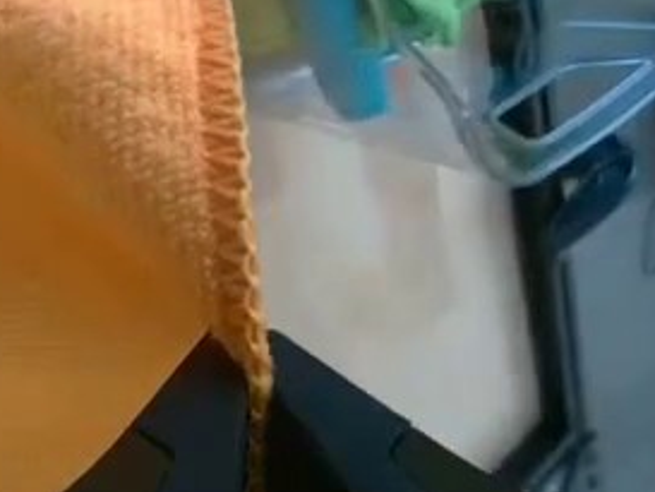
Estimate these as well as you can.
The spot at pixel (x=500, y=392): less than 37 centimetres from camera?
nope
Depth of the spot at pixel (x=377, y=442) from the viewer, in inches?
3.0 inches
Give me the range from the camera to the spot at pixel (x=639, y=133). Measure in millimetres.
2387 millimetres
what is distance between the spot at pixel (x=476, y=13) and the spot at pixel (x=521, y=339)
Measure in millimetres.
187 millimetres
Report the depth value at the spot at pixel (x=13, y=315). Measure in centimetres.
19.3 centimetres
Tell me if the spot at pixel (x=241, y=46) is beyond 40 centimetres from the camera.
nope
